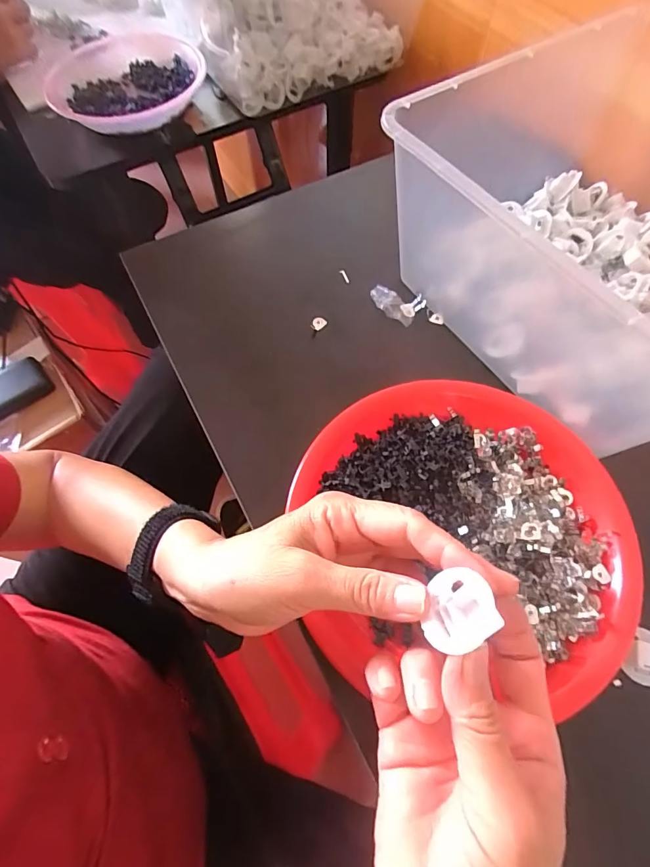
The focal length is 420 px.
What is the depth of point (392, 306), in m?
0.390
